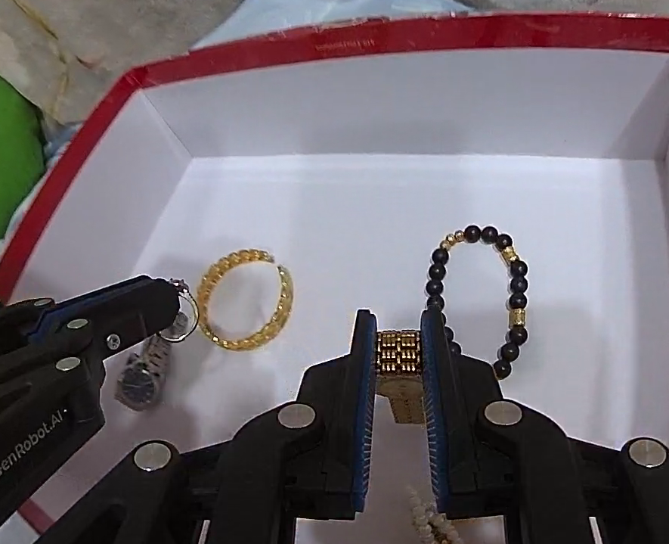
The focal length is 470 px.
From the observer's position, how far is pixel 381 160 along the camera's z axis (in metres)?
0.264

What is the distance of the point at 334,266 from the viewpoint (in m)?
0.242

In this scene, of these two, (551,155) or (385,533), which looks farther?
(551,155)

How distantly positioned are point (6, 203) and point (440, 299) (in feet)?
1.539

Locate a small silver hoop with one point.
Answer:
(186,316)

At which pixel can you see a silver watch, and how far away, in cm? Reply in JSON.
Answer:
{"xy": [143, 374], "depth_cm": 24.1}

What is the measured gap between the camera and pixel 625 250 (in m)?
0.186

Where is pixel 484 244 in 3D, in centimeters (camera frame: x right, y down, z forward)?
(7.1, -1.3, 21.4)

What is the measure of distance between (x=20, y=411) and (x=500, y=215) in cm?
21.2

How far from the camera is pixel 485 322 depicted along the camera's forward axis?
197 millimetres

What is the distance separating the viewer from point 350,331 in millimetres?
221

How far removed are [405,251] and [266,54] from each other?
125 millimetres

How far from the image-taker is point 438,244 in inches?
8.87

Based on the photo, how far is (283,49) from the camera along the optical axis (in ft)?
0.708

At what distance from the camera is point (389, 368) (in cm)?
11.8

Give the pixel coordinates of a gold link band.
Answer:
(397, 353)

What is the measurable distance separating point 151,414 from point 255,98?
0.188m

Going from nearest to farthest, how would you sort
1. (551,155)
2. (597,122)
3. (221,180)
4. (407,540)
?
(407,540)
(597,122)
(551,155)
(221,180)

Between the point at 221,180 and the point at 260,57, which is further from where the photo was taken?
the point at 221,180

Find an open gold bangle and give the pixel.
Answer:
(245,306)

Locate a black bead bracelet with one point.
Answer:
(476, 292)

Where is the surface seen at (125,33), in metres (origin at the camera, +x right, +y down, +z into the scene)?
(-0.181, -0.188, 0.327)
